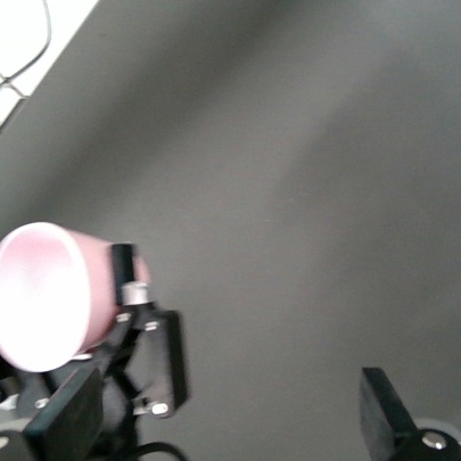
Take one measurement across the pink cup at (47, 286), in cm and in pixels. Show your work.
Actual size ≈ 8.9 cm
Edges: (41, 222), (55, 368)
Size in the image = √((55 − 41)² + (368 − 222)²) = 147 px
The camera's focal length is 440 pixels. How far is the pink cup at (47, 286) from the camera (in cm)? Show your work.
Distance = focal length × actual size / size in the image = 440 × 8.9 / 147 = 26.6 cm
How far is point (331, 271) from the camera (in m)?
0.618
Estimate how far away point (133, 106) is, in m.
0.612
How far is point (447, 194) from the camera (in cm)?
57.7
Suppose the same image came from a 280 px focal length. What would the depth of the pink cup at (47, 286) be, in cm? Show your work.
Distance = focal length × actual size / size in the image = 280 × 8.9 / 147 = 17.0 cm
